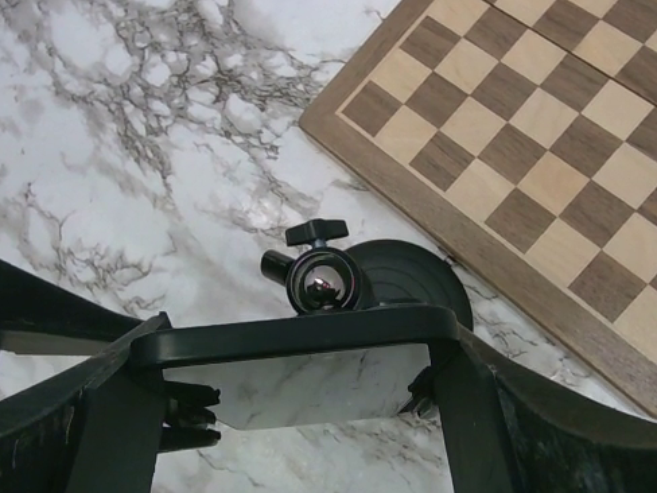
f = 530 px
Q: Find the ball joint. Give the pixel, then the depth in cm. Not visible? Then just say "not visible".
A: (323, 286), 18 cm
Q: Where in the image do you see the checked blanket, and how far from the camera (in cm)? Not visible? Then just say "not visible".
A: not visible
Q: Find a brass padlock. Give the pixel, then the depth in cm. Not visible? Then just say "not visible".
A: not visible
